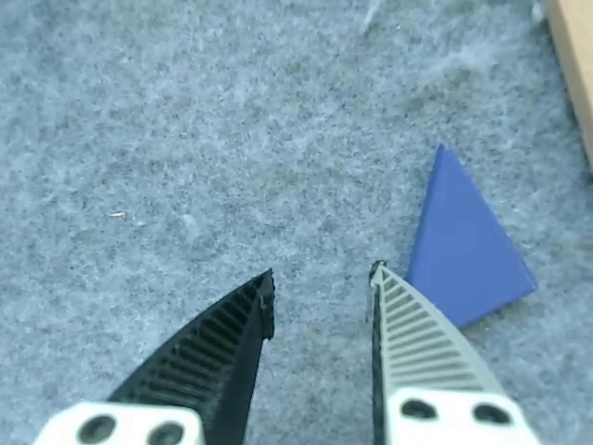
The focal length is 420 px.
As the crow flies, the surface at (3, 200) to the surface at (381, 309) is 5 inches.
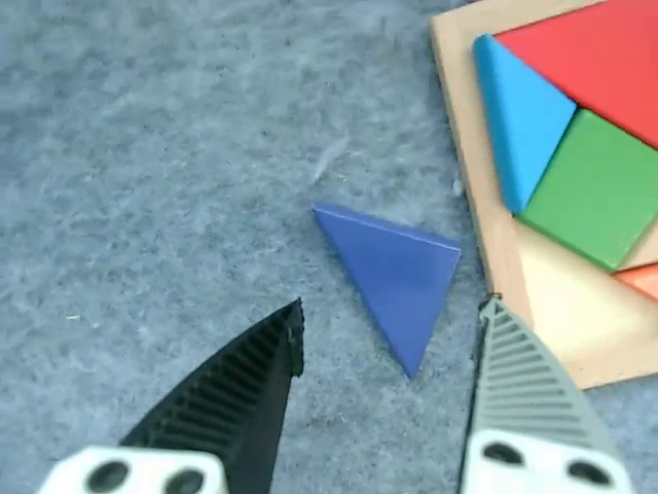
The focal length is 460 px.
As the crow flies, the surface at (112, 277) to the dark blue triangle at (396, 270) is 4 inches.
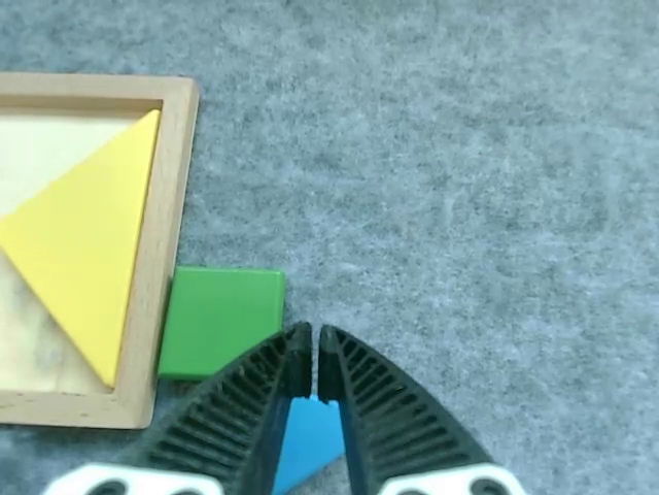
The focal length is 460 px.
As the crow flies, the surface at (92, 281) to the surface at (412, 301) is 4 inches.
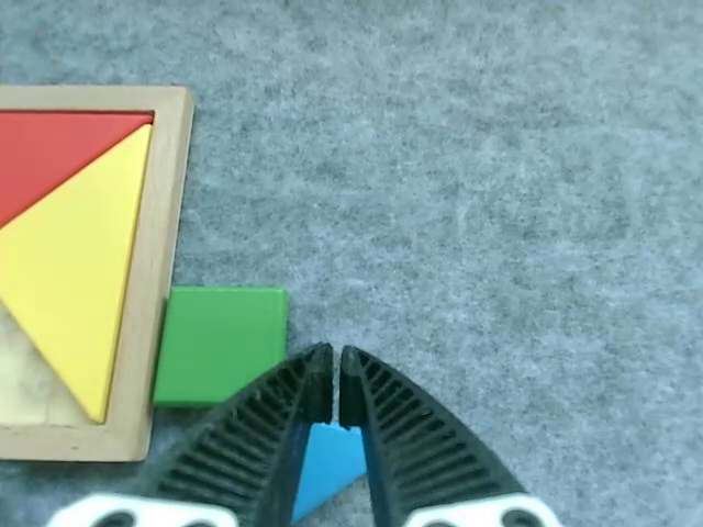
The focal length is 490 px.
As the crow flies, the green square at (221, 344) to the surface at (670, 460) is 5 inches.
